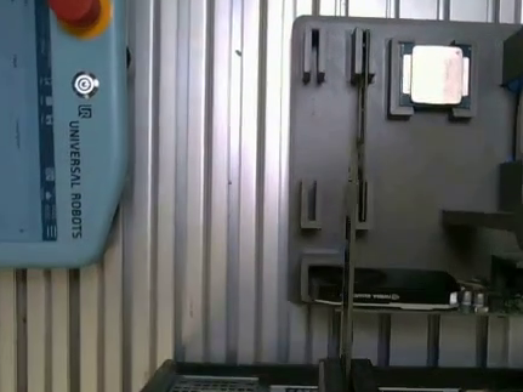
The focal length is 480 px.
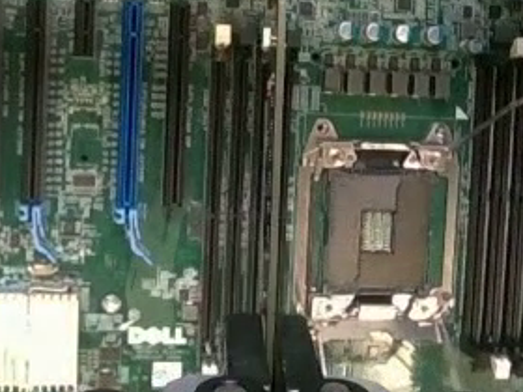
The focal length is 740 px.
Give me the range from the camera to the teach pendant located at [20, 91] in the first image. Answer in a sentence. The range from the camera to the teach pendant located at [20, 91] in the first image is 345 mm.
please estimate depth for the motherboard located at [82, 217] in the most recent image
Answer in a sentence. The camera depth at the motherboard located at [82, 217] in the most recent image is 327 mm.
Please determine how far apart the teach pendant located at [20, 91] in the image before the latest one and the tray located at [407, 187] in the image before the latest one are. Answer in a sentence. Measured in 3D, the distance from the teach pendant located at [20, 91] in the image before the latest one to the tray located at [407, 187] in the image before the latest one is 281 mm.
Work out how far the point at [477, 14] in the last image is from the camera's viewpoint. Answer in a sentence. Relative to the camera, the point at [477, 14] in the last image sits at a depth of 344 mm.
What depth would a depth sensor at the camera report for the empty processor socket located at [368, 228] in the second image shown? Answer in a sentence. The distance between the lens and the empty processor socket located at [368, 228] in the second image shown is 349 mm.
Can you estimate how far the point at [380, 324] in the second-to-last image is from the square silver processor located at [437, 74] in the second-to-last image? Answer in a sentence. The 3D distance between the square silver processor located at [437, 74] in the second-to-last image and the point at [380, 324] in the second-to-last image comes to 194 mm.
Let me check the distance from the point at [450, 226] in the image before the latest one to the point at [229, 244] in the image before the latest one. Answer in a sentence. The actual distance between the point at [450, 226] in the image before the latest one and the point at [229, 244] in the image before the latest one is close to 171 mm.
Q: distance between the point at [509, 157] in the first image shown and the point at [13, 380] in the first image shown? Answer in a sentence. The point at [509, 157] in the first image shown and the point at [13, 380] in the first image shown sit about 419 mm from each other.
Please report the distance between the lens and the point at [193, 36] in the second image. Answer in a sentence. The point at [193, 36] in the second image sits 322 mm from the camera.
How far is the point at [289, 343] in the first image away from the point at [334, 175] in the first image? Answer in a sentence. The point at [289, 343] in the first image and the point at [334, 175] in the first image sit about 135 mm from each other.
